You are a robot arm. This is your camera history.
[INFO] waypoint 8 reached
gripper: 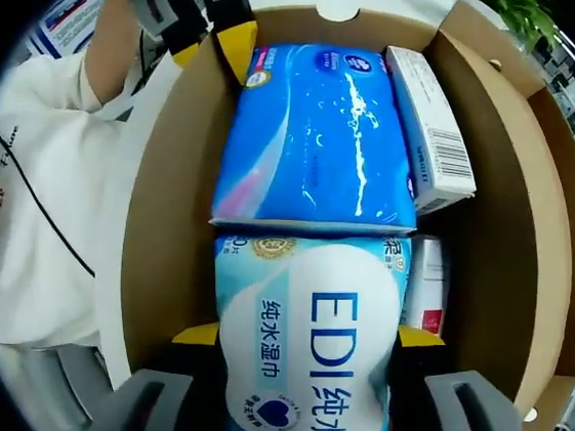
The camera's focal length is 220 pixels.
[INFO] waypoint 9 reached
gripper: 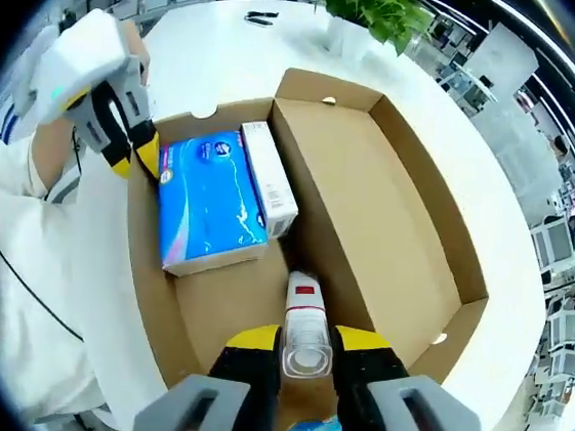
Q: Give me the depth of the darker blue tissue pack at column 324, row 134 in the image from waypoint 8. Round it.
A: 4 inches.
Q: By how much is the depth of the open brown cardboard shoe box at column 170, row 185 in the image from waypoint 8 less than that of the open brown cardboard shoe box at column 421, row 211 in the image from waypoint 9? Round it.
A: 5 inches.
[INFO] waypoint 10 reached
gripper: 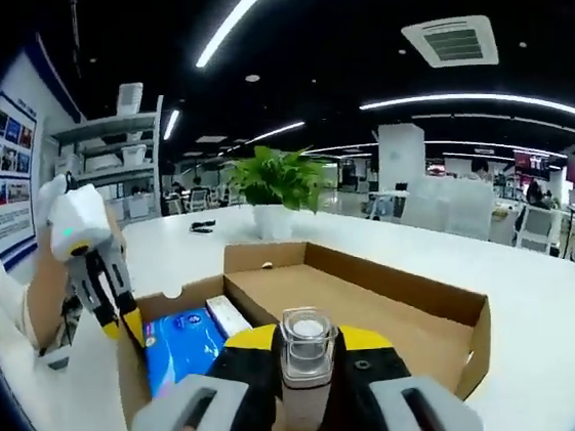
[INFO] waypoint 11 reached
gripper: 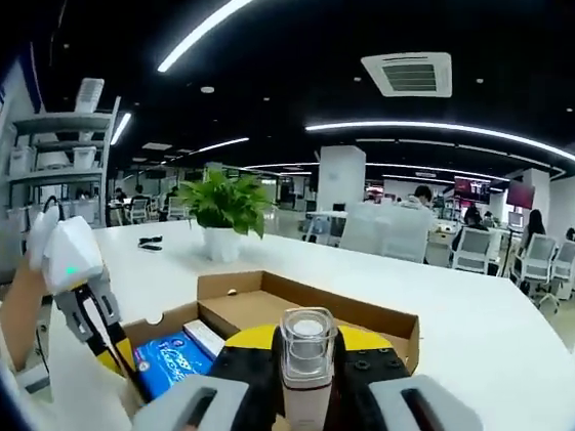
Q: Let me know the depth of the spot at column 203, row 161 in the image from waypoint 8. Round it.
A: 4 inches.
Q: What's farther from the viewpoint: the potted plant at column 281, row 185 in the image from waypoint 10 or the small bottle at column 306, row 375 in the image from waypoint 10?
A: The potted plant.
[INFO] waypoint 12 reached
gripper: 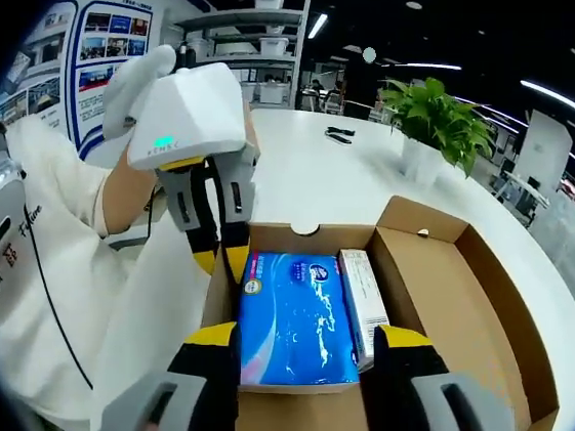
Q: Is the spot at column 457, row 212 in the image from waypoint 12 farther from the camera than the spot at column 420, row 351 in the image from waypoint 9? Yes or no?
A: Yes.
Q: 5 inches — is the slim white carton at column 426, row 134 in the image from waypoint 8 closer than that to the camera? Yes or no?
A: Yes.
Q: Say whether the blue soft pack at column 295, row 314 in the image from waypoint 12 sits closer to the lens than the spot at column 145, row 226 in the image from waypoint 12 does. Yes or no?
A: Yes.
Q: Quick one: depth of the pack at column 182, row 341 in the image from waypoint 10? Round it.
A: 7 inches.
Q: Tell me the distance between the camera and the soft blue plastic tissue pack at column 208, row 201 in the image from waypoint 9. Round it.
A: 7 inches.
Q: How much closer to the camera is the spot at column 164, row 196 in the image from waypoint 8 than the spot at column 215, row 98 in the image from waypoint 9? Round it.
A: 10 inches.
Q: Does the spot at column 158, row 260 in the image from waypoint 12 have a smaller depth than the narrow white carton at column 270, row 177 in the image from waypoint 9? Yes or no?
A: No.
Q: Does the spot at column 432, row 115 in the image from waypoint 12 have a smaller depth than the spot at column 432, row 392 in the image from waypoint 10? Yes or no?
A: No.
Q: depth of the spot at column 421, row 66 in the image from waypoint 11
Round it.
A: 58 inches.
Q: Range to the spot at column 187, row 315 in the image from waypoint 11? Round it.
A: 11 inches.
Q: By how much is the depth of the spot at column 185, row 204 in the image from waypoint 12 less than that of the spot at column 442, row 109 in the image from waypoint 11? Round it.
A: 82 inches.
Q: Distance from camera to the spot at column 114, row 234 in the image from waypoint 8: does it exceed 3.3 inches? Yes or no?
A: Yes.
